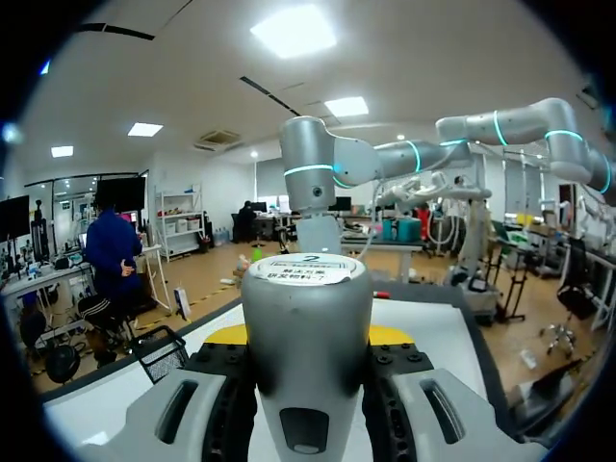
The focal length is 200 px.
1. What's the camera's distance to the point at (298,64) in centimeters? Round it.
Close to 164 cm.
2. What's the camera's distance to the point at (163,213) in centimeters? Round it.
Close to 350 cm.
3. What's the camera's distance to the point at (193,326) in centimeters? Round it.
Close to 41 cm.
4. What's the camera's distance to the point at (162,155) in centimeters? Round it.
Close to 353 cm.
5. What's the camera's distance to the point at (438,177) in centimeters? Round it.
Close to 118 cm.
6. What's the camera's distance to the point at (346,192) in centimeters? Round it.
Close to 510 cm.
